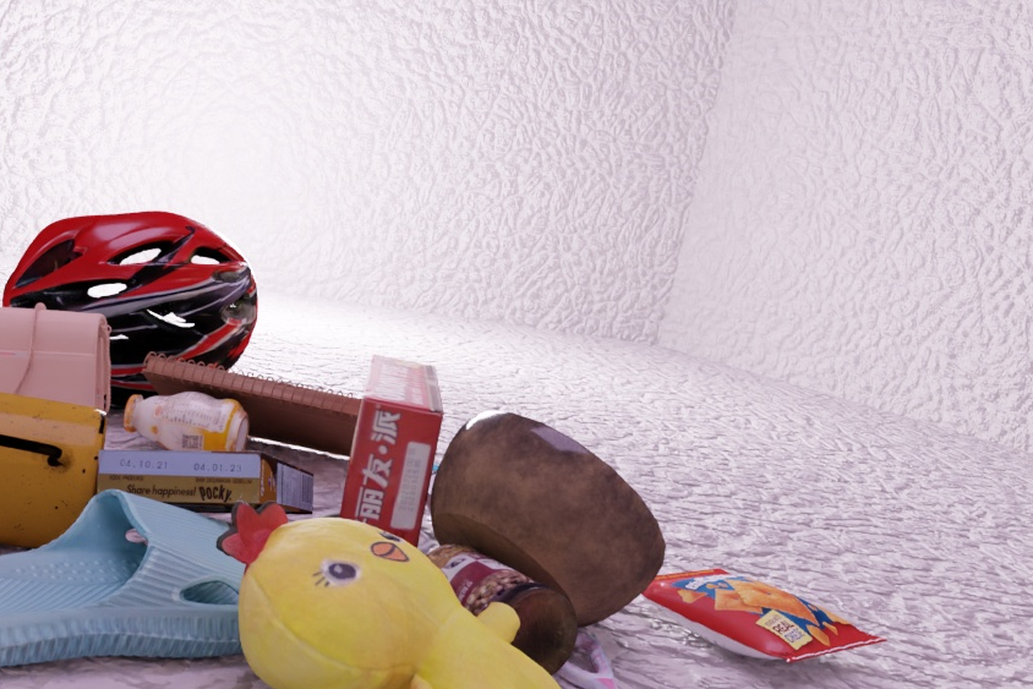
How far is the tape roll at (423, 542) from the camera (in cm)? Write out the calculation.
Opposite edges: (330, 512), (435, 547)
Real span ≈ 8.4 cm
Span in pixels = √((435 - 330)² + (547 - 512)²) = 111 px
Focal length ≈ 1120 px
Distance from the camera = focal length · real span / span in pixels = 1120 · 8.4 / 111 = 84.8 cm
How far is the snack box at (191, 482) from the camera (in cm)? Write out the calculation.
Opposite edges: (96, 479), (313, 483)
Real span ≈ 14.9 cm
Span in pixels = √((313 - 96)² + (483 - 479)²) = 217 px
Distance from the camera = focal length · real span / span in pixels = 1120 · 14.9 / 217 = 76.9 cm
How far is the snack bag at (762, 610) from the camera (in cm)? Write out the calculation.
Opposite edges: (643, 593), (883, 640)
Real span ≈ 17.6 cm
Span in pixels = √((883 - 643)² + (640 - 593)²) = 245 px
Distance from the camera = focal length · real span / span in pixels = 1120 · 17.6 / 245 = 80.5 cm
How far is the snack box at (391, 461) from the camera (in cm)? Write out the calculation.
Opposite edges: (412, 362), (379, 528)
Real span ≈ 13.3 cm
Span in pixels = √((412 - 379)² + (528 - 362)²) = 169 px
Distance from the camera = focal length · real span / span in pixels = 1120 · 13.3 / 169 = 88.1 cm
